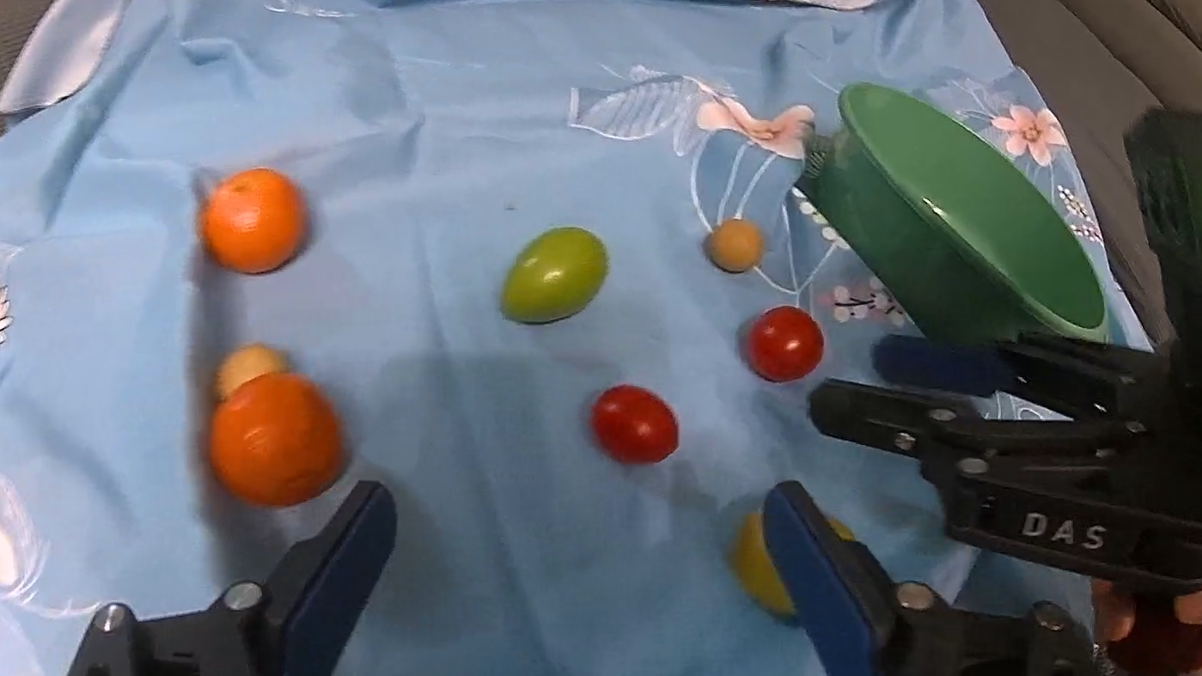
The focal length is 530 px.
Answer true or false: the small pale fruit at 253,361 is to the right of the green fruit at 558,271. false
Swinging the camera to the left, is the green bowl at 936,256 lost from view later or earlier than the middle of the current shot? earlier
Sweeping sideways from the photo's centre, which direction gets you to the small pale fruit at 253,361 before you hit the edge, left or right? left
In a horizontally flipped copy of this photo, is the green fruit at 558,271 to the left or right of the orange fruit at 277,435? left
